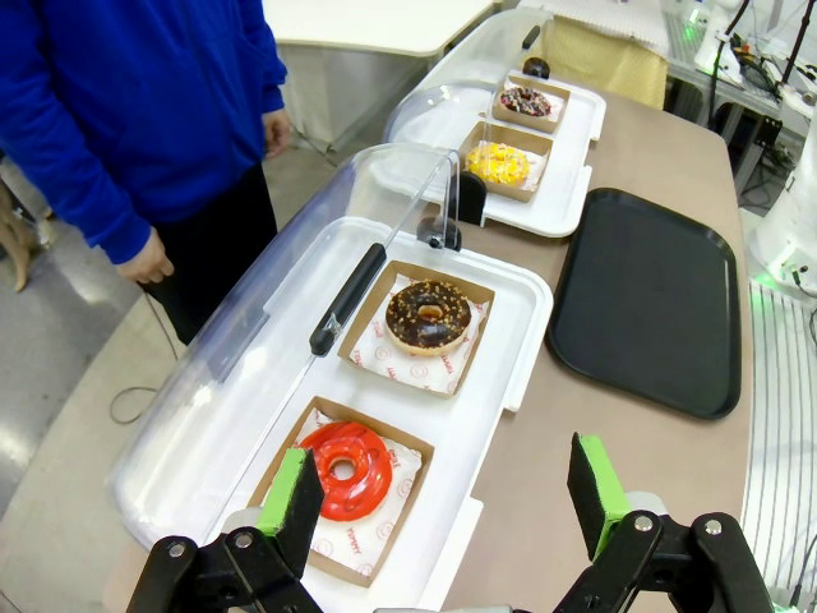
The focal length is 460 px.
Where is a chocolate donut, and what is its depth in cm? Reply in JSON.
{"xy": [429, 313], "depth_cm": 50.8}
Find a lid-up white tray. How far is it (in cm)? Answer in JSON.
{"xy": [552, 213], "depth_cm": 63.3}
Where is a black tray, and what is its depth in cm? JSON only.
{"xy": [645, 322], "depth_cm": 53.3}
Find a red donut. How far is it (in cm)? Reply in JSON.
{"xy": [341, 441], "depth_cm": 41.1}
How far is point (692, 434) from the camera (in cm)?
44.4
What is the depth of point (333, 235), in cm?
59.6
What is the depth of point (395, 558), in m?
0.378
